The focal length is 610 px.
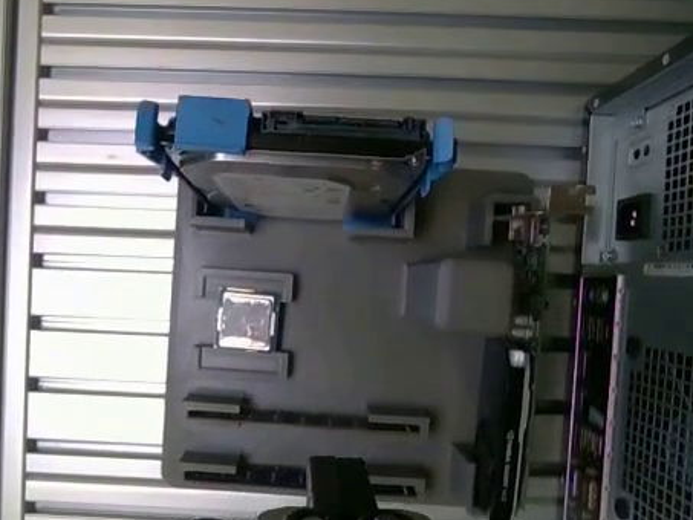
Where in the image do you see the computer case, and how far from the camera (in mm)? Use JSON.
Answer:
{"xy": [692, 300], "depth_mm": 271}

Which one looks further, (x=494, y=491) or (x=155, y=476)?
(x=155, y=476)

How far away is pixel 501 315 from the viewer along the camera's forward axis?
236mm

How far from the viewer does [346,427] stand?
358 millimetres

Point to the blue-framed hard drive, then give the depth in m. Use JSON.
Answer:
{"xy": [286, 184], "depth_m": 0.264}

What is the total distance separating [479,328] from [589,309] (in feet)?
0.509

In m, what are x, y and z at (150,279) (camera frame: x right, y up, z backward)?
(-0.123, -0.012, -0.369)

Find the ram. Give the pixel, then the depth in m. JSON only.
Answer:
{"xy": [309, 418], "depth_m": 0.359}

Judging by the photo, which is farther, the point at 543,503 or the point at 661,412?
the point at 543,503

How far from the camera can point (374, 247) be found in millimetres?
372

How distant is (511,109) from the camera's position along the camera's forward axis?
38.8cm

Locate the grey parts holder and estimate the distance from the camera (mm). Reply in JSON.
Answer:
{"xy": [378, 352], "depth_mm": 369}

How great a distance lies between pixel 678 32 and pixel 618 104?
0.264 feet

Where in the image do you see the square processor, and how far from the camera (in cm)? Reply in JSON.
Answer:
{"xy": [250, 320], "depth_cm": 35.3}

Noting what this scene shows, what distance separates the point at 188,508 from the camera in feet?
1.201

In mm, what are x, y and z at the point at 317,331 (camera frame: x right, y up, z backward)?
(-18, -44, -367)

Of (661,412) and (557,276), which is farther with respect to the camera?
(557,276)

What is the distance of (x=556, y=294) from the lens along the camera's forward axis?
0.386 meters

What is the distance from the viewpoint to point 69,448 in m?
0.363

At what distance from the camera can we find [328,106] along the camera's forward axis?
0.381 meters

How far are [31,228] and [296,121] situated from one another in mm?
233

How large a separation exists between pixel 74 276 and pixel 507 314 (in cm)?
26.6
